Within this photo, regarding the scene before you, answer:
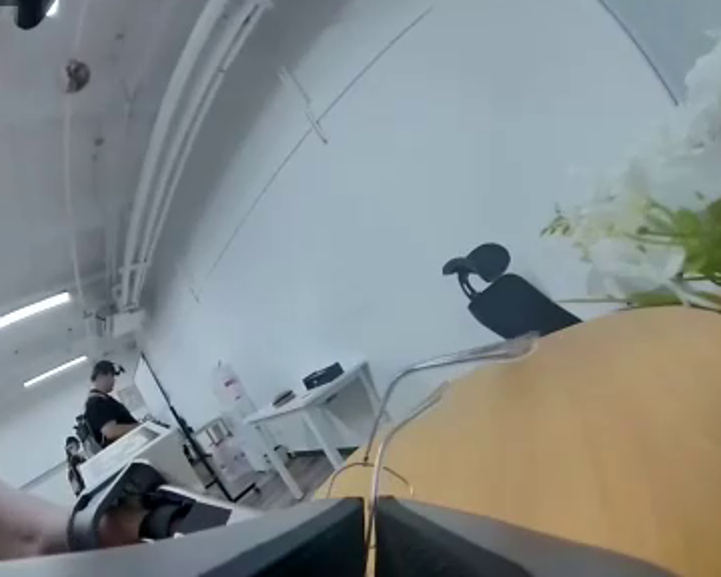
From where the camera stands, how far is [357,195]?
168.5 centimetres

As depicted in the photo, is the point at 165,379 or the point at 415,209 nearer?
the point at 415,209

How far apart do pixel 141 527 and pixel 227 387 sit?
3312 millimetres

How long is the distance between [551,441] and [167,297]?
13.771 feet

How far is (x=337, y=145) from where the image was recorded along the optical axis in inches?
66.50

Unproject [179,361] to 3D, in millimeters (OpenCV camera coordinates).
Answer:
(-2583, 952, 3863)

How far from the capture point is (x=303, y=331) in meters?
2.215

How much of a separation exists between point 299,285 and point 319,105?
1146mm

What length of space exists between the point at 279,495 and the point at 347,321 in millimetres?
1584

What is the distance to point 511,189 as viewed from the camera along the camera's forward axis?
122.2 cm

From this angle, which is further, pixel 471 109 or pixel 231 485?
pixel 231 485

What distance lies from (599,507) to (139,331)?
591.0cm

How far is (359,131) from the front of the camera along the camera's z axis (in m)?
1.592

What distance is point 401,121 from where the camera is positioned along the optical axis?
4.750 feet

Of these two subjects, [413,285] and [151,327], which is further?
[151,327]

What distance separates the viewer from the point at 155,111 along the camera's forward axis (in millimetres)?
2138

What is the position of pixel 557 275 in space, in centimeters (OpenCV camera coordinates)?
(83.6, -8.2, 116.9)

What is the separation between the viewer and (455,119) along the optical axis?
1292mm

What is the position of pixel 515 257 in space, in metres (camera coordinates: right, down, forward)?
(0.682, -0.155, 1.270)

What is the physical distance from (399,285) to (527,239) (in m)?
0.697

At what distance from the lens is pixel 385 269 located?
169.3 cm

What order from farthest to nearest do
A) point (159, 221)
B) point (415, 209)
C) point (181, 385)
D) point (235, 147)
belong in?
point (181, 385) → point (159, 221) → point (235, 147) → point (415, 209)

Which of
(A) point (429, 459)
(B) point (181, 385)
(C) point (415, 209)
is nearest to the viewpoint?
(A) point (429, 459)
